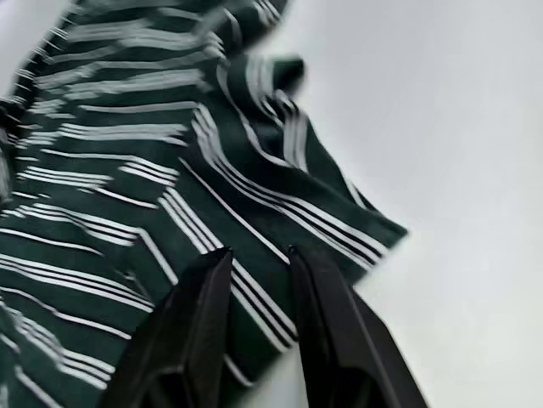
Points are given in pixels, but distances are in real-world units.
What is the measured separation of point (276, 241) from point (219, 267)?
0.105 ft

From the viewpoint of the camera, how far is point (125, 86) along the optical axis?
0.18 metres

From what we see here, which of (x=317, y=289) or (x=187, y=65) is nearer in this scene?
(x=317, y=289)

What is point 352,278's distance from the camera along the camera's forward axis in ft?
0.31

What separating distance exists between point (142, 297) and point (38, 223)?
0.312ft

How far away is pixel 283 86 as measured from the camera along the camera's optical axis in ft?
0.45

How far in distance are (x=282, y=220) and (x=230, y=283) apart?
0.03m

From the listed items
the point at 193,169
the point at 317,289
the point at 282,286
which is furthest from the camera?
the point at 193,169

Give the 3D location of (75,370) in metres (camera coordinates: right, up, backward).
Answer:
(-0.083, -0.064, -0.109)

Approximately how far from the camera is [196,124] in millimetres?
132

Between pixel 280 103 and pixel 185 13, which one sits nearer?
pixel 280 103

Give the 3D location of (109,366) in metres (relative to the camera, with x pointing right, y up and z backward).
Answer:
(-0.065, -0.059, -0.104)

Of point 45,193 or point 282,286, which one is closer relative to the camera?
point 282,286

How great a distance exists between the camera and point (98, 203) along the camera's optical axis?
0.456ft

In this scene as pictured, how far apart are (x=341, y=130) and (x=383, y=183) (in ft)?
0.11

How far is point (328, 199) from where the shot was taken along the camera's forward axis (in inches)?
3.97

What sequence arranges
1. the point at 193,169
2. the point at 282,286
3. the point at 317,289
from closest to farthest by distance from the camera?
the point at 317,289 < the point at 282,286 < the point at 193,169

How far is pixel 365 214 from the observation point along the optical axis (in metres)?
0.10

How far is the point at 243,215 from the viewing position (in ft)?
0.37

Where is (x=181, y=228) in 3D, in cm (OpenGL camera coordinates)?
(-4.0, -0.4, -11.7)

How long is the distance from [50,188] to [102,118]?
5.8 cm

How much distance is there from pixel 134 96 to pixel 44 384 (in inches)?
6.52

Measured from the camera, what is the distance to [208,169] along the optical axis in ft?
0.40
